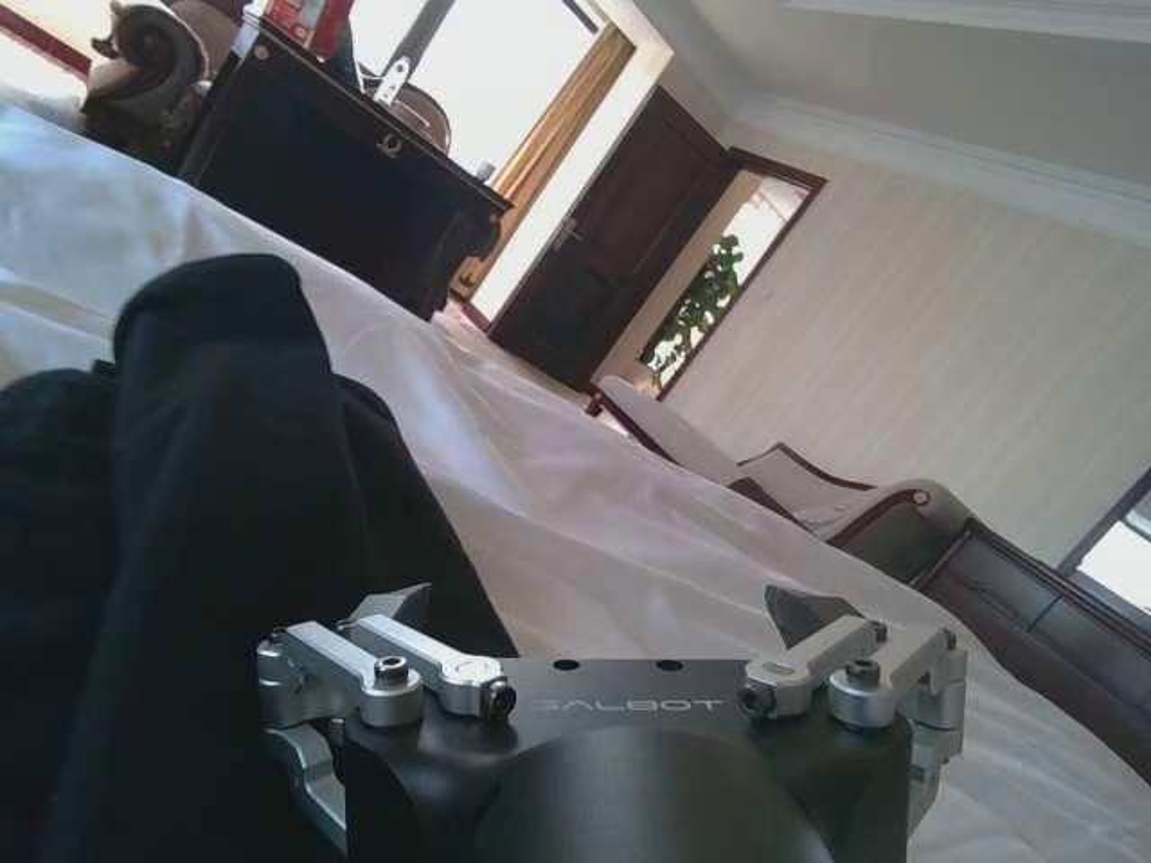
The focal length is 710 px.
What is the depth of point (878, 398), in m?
3.67
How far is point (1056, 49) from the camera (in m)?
2.67
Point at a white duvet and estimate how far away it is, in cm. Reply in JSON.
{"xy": [624, 570], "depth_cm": 38.6}
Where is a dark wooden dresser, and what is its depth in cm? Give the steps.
Location: (297, 151)
Opposite edges: (211, 93), (485, 255)
Apparent size = sqrt((485 - 211)^2 + (255 - 93)^2) = 318 px
True size: about 127.2 cm
Depth = focal length * true size / apparent size = 710 * 127.2 / 318 = 284.0 cm
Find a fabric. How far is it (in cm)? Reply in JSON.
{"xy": [533, 162], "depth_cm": 476.7}
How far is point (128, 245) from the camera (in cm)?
33.7
